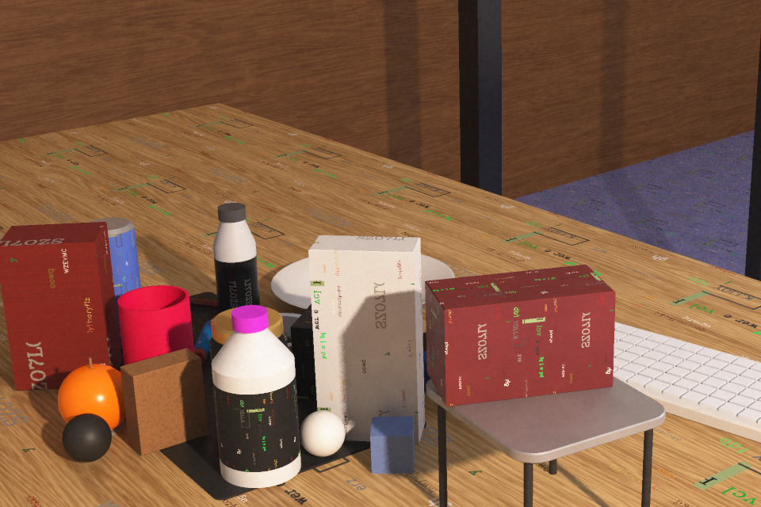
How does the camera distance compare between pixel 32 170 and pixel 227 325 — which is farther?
pixel 32 170

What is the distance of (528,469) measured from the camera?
34.79 inches

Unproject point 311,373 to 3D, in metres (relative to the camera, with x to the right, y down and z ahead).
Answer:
(-0.066, 0.114, 1.198)

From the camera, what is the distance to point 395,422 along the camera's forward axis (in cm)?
108.4

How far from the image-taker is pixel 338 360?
1.100 meters

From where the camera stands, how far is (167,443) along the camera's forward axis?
3.688 feet

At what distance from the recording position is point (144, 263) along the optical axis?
5.249ft

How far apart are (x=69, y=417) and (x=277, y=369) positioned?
0.227 meters

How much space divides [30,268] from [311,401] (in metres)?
0.298

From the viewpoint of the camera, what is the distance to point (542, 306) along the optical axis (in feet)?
3.049

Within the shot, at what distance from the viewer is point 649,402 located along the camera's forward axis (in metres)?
0.938

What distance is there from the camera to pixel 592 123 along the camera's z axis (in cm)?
490.9

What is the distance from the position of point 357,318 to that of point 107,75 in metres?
2.665

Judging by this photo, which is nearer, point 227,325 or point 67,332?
point 227,325

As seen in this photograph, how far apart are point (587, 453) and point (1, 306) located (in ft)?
2.424

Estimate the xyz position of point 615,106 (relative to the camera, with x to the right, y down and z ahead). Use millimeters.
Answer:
(928, -581, 4970)

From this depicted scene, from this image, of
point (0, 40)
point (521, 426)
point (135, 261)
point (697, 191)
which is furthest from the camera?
point (697, 191)
